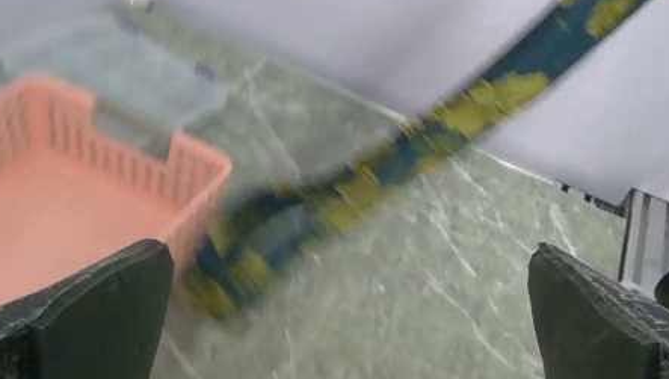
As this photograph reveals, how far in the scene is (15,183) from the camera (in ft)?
1.976

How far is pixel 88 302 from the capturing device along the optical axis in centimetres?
11.1

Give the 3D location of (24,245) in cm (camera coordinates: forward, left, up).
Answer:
(55.5, 25.6, -4.6)

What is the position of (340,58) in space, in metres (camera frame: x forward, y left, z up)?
(0.851, -0.009, 0.172)

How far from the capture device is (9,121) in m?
0.584

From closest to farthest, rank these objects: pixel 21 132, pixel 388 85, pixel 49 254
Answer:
pixel 49 254 < pixel 21 132 < pixel 388 85

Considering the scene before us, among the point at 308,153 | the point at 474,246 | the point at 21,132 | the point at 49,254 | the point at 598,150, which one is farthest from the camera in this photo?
the point at 598,150

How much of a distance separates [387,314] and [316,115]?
0.938ft

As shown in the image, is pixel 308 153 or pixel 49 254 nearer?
pixel 49 254

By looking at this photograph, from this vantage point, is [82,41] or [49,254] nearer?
[49,254]

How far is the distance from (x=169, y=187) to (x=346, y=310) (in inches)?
7.61

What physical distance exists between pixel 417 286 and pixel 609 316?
518 mm

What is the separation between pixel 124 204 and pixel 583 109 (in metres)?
0.514

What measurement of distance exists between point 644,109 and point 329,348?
0.451m

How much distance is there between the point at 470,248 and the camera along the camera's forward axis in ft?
2.158

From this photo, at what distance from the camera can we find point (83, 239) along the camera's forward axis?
0.571 meters

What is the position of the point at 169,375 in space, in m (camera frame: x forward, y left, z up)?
(0.498, 0.122, -0.139)

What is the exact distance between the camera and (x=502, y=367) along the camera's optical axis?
0.557 meters

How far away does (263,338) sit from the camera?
1.758ft

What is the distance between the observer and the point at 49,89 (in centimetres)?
58.8

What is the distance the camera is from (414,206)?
68.7cm

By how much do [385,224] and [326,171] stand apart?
0.091m
